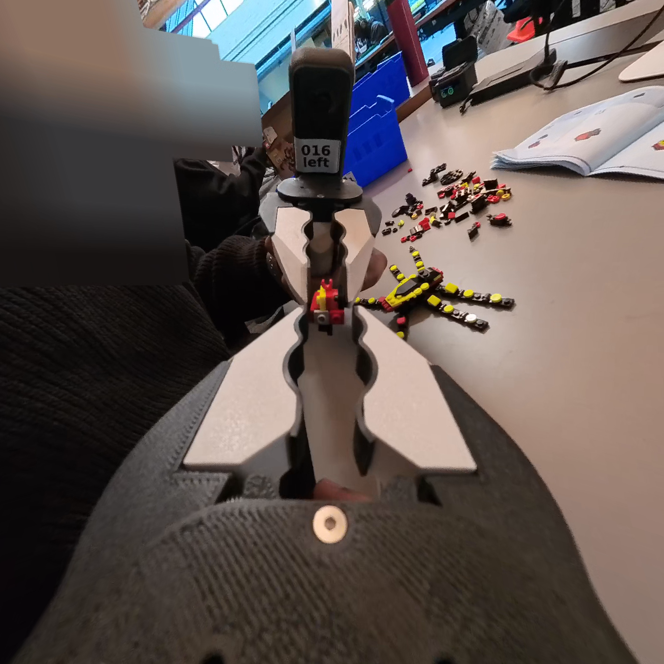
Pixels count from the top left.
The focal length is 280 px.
> I'd like to know which is nearer the camera: the open instruction booklet located at x=590, y=140 or the grey studded block located at x=321, y=319. Tell me briefly.
Should be the grey studded block.
> Is the spot at x=323, y=498 further back in the scene than the blue bin located at x=377, y=143? Return a boolean.
false
> closest to cam between the spot at x=641, y=151 and the spot at x=598, y=495? Tell me briefly.
The spot at x=598, y=495 is the nearer one.
> What's the distance from my viewpoint to the spot at x=658, y=309? Tell me briefly.
16.9 cm, roughly.
